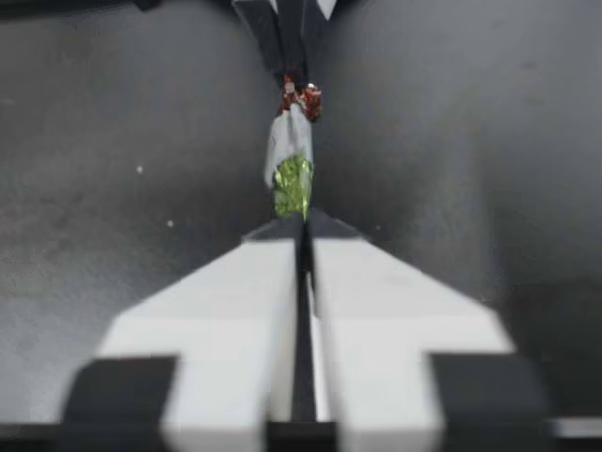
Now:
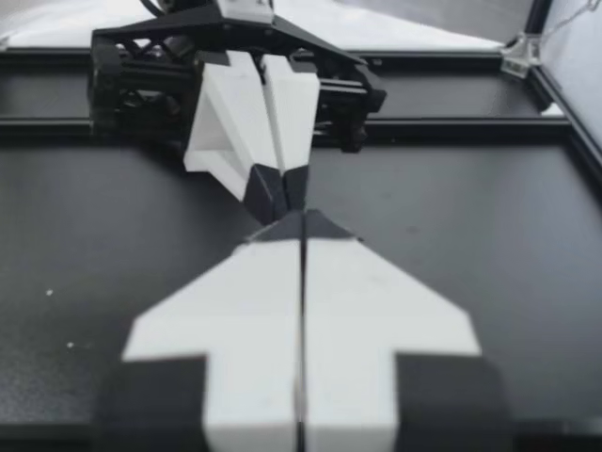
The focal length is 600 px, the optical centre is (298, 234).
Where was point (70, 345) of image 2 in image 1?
[170, 224]
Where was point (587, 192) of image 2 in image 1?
out of view
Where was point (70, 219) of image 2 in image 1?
[146, 85]
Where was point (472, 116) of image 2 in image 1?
out of view
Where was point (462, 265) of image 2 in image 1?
[591, 100]
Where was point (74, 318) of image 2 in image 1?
[169, 194]
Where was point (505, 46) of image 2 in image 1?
out of view
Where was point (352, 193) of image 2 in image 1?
[454, 23]
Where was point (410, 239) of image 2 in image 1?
[527, 74]
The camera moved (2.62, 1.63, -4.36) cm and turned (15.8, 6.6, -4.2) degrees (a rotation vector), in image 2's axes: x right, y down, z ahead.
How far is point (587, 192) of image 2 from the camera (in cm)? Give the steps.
Match in image 1: out of view, so can't triangulate
Depth ≈ 63.8 cm
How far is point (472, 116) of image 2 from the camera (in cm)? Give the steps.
Match in image 1: out of view, so can't triangulate
Depth ≈ 70.8 cm
